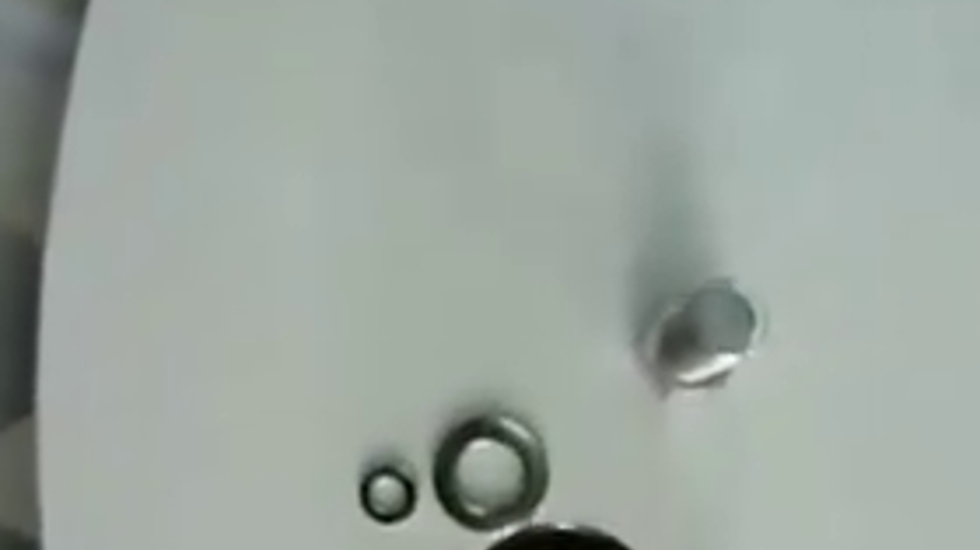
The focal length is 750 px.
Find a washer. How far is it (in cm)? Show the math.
Location: (509, 432)
Edges: (432, 472), (547, 472)
Span in pixels = 547 − 432 = 115 px
Physical span ≈ 3.5 cm
Distance = focal length × physical span / span in pixels = 750 × 3.5 / 115 = 22.8 cm
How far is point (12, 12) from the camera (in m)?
0.254
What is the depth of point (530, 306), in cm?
23.0
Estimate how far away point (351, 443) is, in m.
0.226
